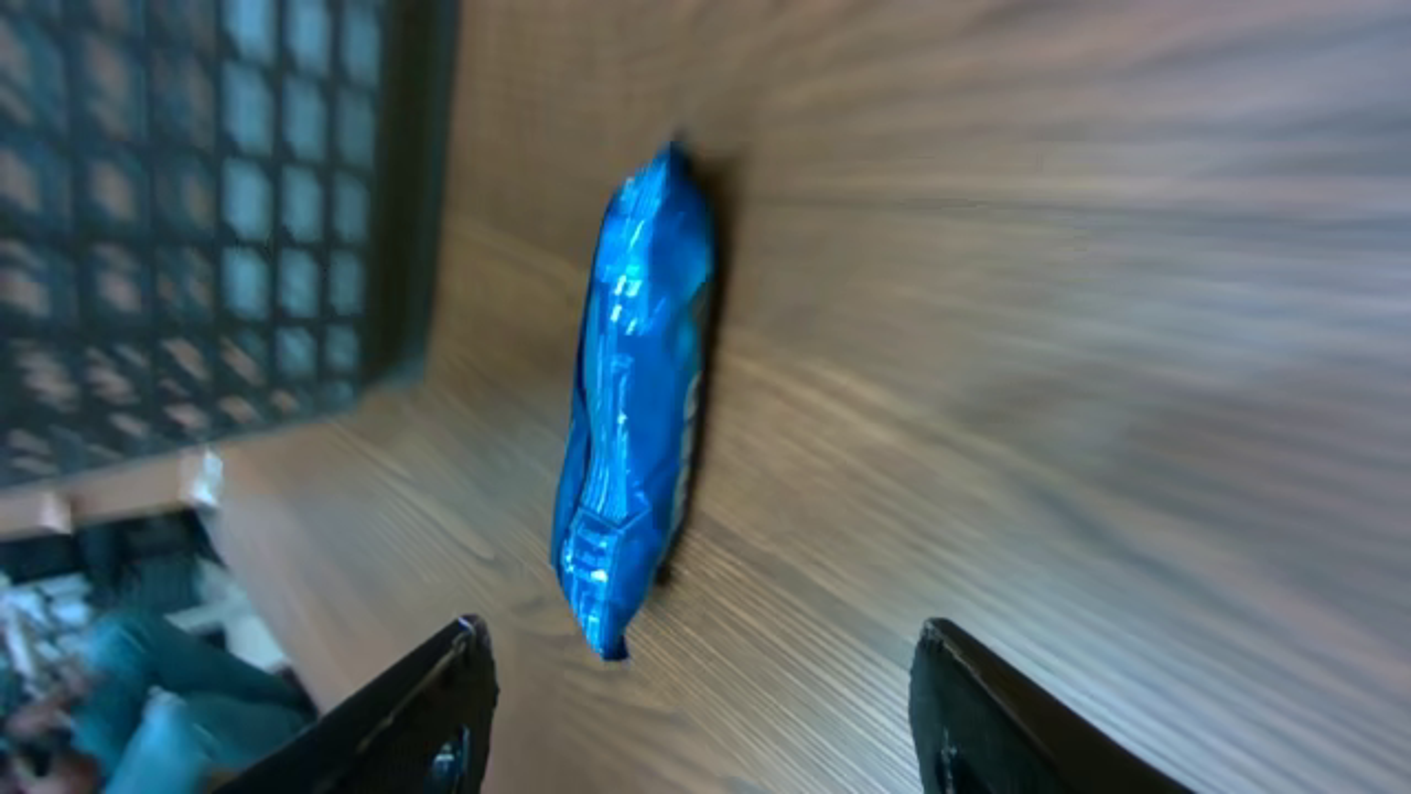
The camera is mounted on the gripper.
the blue packet grip opening: 2 inches.
length estimate for the blue packet: 7 inches.
camera-to-blue packet distance: 10 inches.
